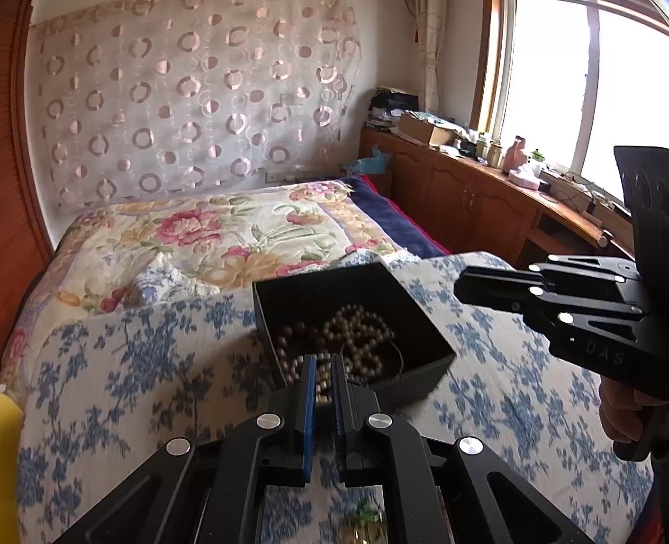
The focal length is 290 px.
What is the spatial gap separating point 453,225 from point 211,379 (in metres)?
1.584

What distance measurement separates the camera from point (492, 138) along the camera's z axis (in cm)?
163.0

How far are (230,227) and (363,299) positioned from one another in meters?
0.863

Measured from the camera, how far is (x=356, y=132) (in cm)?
211.2

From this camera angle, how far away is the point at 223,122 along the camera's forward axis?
166.9 cm

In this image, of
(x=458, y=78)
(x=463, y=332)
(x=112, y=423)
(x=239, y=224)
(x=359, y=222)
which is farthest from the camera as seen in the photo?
(x=458, y=78)

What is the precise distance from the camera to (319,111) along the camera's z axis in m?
1.886

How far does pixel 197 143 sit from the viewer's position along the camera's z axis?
1.661 meters

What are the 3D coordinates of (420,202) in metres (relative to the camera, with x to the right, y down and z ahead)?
(0.541, -0.443, 1.757)

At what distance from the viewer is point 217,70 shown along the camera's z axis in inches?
56.48

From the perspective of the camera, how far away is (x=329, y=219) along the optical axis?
1.140 metres

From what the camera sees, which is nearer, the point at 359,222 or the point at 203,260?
the point at 203,260

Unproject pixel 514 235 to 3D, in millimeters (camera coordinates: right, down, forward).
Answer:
(868, -187, 1205)

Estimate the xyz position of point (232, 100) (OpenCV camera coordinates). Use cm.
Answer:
(-65.8, -114.9, 160.6)

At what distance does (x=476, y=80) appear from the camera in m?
1.498

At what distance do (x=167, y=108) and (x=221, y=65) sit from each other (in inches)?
17.38

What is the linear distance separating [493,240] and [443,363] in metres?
1.369

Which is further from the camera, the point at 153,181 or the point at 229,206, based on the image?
the point at 153,181

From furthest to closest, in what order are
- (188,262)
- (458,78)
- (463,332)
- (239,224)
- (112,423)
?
(458,78) > (239,224) > (188,262) > (463,332) > (112,423)

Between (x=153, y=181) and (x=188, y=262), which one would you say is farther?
(x=153, y=181)

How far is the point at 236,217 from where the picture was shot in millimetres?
1101

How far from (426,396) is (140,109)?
2058mm

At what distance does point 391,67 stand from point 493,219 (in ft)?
4.978
